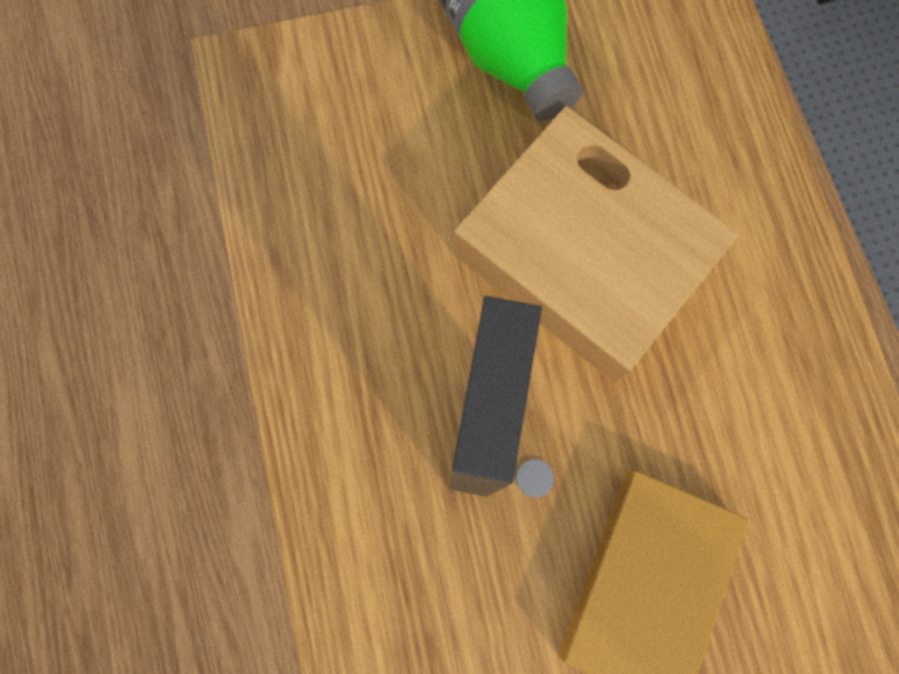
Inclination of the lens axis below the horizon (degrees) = 77
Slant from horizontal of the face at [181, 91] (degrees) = 0
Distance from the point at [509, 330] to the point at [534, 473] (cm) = 17.0
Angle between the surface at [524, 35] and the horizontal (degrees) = 33
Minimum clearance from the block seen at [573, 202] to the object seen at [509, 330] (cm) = 4.0
